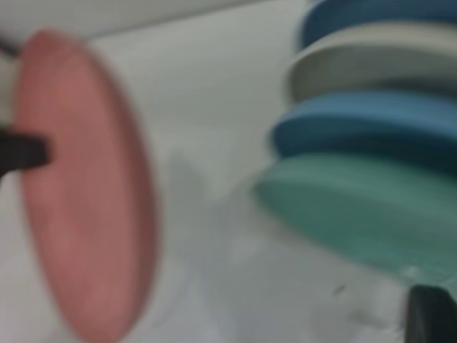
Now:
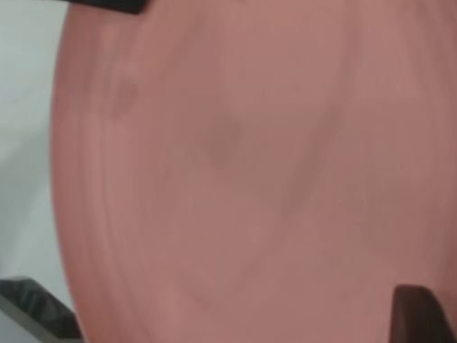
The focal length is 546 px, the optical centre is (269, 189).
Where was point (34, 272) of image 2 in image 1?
out of view
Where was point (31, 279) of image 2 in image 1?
out of view
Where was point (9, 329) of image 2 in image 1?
out of view
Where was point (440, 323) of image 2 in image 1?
on the gripper
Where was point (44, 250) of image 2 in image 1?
out of view
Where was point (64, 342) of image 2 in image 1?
out of view
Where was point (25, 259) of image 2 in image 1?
out of view
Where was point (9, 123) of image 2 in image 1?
out of view
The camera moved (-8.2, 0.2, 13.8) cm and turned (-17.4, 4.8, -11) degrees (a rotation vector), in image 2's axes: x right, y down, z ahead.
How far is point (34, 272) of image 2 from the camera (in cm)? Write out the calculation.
Same point in image 1: out of view, so can't triangulate
Depth ≈ 45.7 cm
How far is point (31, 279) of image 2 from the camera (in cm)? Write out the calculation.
Same point in image 1: out of view, so can't triangulate
Depth ≈ 45.9 cm
